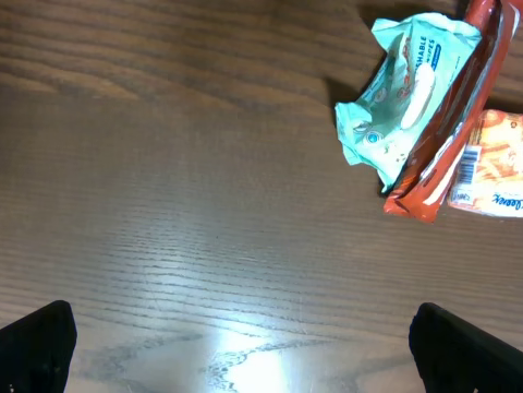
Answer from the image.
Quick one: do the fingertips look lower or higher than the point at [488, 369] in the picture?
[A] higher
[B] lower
A
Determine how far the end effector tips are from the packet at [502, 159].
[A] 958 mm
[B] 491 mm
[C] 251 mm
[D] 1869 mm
C
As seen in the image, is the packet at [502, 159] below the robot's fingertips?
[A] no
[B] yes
A
